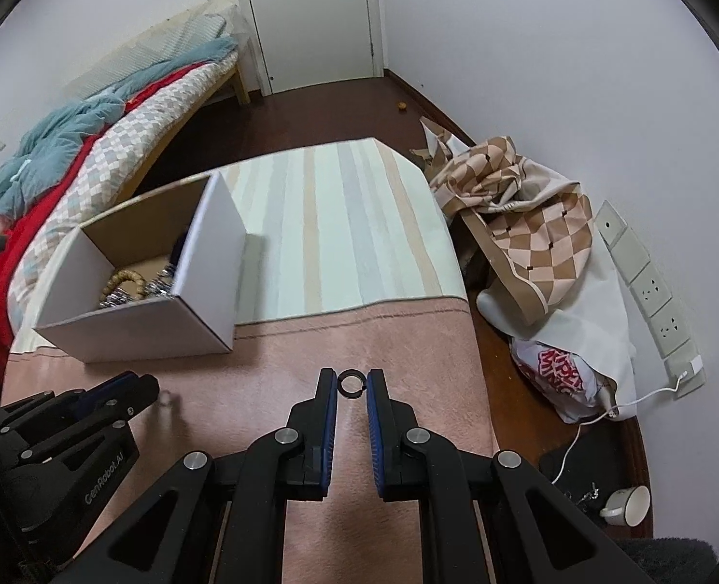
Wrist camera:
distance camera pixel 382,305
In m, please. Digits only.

0.198

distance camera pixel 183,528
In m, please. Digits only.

0.037

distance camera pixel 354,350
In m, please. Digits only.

0.181

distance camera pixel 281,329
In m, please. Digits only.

0.193

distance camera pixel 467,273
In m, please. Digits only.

0.666

